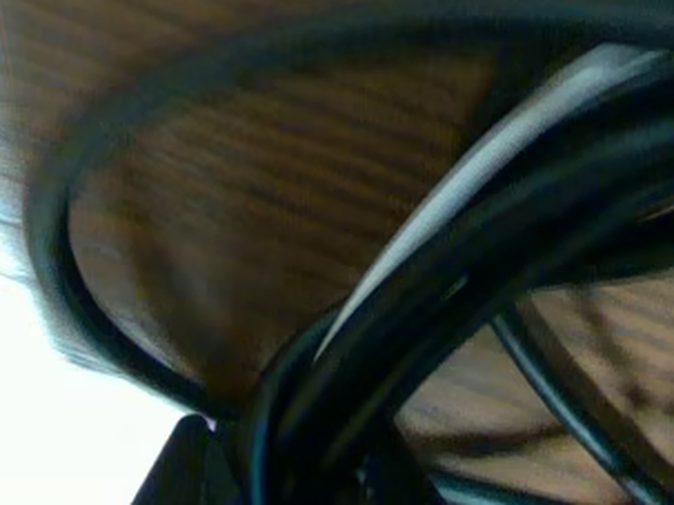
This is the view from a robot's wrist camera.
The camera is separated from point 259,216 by 9.6 centimeters.
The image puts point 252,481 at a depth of 8.7 centimeters.
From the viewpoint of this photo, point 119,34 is 8.5 centimeters away.
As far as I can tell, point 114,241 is 9.4 centimeters from the camera.
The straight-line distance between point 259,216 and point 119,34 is 2.9 centimeters.
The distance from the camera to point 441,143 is 9.7 centimeters.
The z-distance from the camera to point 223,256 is 9.8 centimeters.
